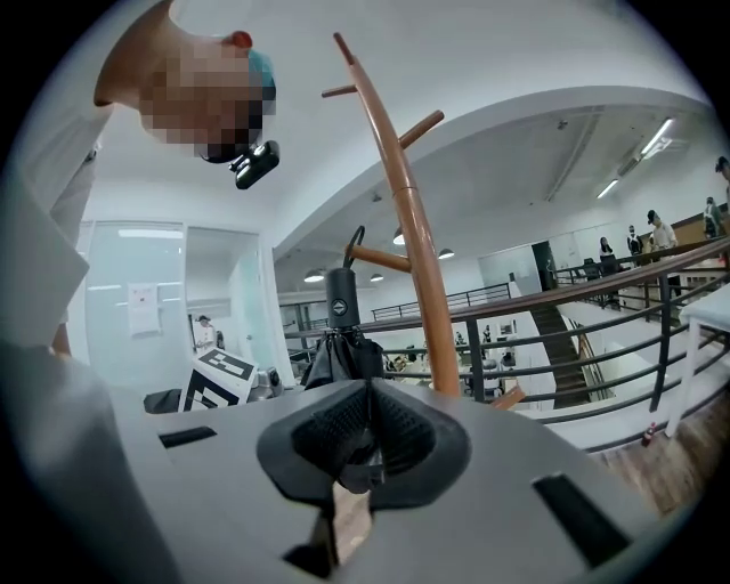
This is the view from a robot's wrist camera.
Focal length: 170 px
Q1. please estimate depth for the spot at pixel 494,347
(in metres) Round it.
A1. 0.89 m.

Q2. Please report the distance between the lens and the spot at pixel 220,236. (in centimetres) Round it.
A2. 195 cm.

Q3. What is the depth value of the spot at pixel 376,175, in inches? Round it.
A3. 54 in.

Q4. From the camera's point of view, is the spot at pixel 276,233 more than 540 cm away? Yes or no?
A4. No.

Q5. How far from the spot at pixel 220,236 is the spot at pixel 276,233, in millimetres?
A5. 821 mm.

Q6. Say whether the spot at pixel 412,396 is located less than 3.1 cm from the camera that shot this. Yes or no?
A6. No.

